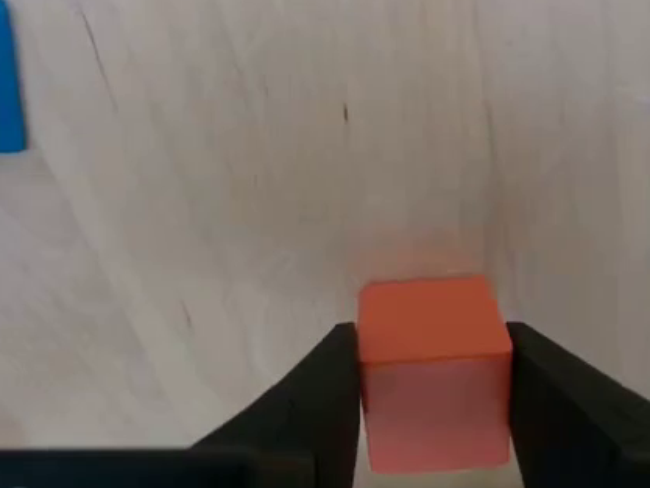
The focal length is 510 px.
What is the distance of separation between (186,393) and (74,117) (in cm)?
7.1

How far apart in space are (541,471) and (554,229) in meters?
0.051

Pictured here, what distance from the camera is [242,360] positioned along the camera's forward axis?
0.127 m

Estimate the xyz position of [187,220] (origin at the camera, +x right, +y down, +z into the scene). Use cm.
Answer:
(-2.9, -0.5, 11.2)

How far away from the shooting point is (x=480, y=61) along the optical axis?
9.2cm

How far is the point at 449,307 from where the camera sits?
0.320ft

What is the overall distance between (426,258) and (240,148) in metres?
0.045

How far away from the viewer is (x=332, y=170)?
10.3 cm

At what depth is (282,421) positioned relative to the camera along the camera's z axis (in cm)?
6.4

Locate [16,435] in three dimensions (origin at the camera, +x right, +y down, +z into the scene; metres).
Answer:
(-0.085, 0.053, 0.145)

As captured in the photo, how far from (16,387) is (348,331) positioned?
3.74 inches

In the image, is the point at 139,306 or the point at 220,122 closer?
the point at 220,122

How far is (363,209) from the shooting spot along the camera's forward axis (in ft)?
0.349

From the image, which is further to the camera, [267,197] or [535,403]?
[267,197]

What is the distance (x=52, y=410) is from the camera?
0.458 ft

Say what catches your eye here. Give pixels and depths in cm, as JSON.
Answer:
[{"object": "red-orange cube", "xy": [430, 371], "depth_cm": 8.5}]

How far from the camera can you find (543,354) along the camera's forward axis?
83 millimetres

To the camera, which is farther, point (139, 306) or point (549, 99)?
point (139, 306)
